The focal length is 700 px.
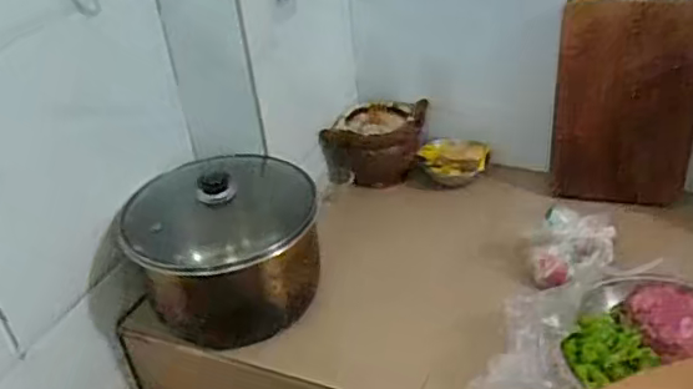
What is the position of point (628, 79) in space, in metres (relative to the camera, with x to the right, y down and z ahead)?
(0.377, -0.154, 0.932)

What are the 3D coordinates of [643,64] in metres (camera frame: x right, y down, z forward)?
(0.389, -0.170, 0.912)

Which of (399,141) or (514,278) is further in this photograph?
(399,141)

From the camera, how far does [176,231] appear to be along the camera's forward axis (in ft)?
2.921

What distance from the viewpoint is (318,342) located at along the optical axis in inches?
31.13

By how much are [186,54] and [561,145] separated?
563mm

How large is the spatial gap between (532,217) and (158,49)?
1.811ft

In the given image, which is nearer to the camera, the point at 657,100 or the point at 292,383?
the point at 292,383

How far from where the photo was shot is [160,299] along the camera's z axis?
2.684ft

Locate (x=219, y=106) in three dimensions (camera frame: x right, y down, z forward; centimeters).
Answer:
(-15.9, -11.1, 87.8)

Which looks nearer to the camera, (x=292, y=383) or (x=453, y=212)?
(x=292, y=383)

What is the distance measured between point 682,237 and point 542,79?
1.434ft

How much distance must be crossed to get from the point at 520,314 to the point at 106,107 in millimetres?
510

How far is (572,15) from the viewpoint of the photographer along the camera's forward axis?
0.865 meters

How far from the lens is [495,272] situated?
93.5cm

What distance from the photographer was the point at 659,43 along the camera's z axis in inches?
34.73

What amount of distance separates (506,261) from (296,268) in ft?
1.004

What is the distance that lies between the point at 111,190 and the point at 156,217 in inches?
2.82

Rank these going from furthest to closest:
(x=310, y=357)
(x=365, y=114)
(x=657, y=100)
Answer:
1. (x=365, y=114)
2. (x=657, y=100)
3. (x=310, y=357)

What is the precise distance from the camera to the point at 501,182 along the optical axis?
103.4 centimetres

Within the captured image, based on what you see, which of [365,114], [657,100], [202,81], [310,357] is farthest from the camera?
[365,114]

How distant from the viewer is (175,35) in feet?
2.705

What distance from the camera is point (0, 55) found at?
0.700 metres
